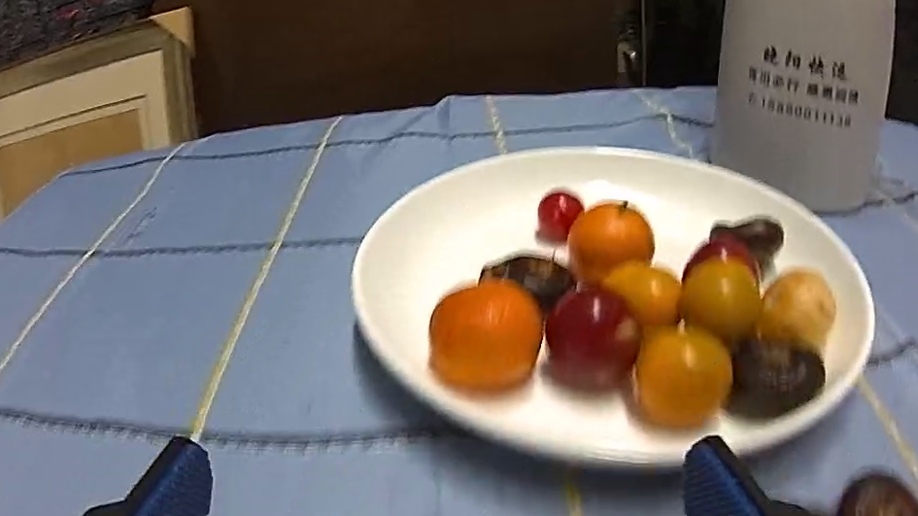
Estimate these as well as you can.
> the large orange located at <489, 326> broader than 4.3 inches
No.
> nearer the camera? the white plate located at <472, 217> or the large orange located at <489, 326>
The large orange, by the look of it.
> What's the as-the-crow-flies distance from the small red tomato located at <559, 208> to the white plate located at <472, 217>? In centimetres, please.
Best guess: 5.4 centimetres.
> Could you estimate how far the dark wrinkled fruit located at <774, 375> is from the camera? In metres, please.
0.204 metres, roughly.
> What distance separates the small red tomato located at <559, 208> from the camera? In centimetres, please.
I'd estimate 33.3 centimetres.
